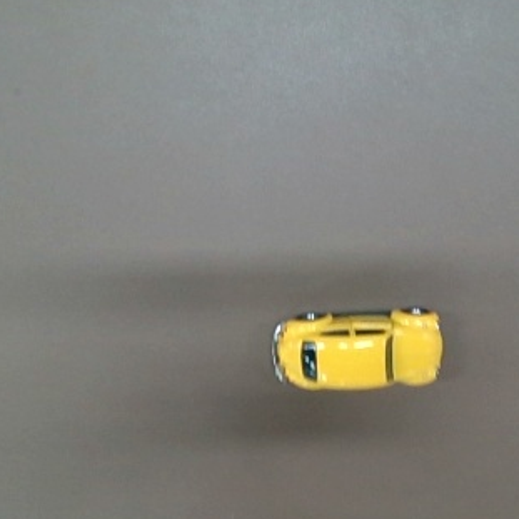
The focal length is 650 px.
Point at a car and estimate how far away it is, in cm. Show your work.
Pixel: (384, 347)
Opposite edges: (272, 354), (440, 346)
Size in the image = √((440 - 272)² + (354 - 346)²) = 168 px
Real size ≈ 10.7 cm
Depth = focal length × real size / size in the image = 650 × 10.7 / 168 = 41.4 cm
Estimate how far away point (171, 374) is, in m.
0.434
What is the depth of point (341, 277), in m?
0.419
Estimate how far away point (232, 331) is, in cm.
42.7
